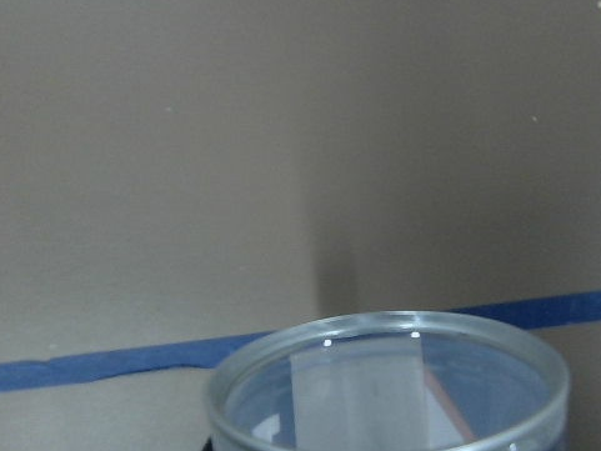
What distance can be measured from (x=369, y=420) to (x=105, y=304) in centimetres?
9.3

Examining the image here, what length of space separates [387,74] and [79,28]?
98mm

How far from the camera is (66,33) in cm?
18.7

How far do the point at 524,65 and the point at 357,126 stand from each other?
0.055m

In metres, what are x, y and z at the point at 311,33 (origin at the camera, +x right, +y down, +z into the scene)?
(0.004, -0.060, 0.181)

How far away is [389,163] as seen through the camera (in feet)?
0.599

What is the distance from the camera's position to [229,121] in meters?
0.185

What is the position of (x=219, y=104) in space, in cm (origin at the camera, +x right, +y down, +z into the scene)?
(-2.5, -3.8, 18.5)

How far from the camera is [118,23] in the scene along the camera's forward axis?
0.608 ft

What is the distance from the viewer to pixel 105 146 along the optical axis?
0.189 m

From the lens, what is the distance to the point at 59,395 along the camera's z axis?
0.197 meters

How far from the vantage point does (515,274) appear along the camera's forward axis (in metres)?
0.183

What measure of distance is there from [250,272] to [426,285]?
0.187 feet

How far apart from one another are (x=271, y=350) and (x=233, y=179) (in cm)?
5.5

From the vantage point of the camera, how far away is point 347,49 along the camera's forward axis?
18.1 centimetres

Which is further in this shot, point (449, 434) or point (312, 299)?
point (312, 299)

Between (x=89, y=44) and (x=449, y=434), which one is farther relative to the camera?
(x=89, y=44)

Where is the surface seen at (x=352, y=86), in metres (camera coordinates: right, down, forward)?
(0.016, -0.043, 0.182)

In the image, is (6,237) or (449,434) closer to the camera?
(449,434)

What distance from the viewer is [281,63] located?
0.183m

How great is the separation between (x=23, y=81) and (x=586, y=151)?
0.179m
